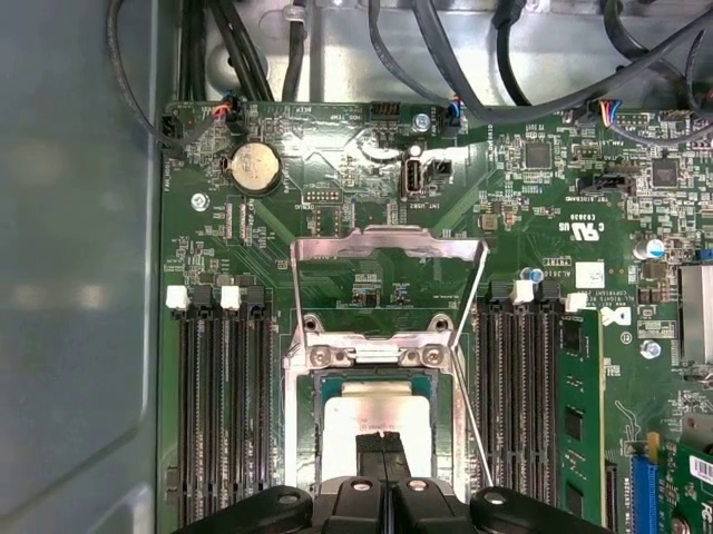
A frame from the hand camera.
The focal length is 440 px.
Looking through the camera, the cpu near <373, 417> is about 17.7 cm away.
The range from the camera to the coin battery near <254, 167> is 18.2 cm.
The motherboard socket near <304, 357> has a depth from the camera of 18.3 cm.
In camera coordinates, the memory stick near <579, 412> has a depth of 16.9 cm.
From where the picture was taken, the surface at <427, 355> is about 18.1 cm away.
The surface at <692, 434> appears at a camera distance of 16.5 cm.
The camera is separated from the surface at <475, 158> by 19.3 cm.
From the lens, the surface at <237, 99> is about 17.5 cm away.
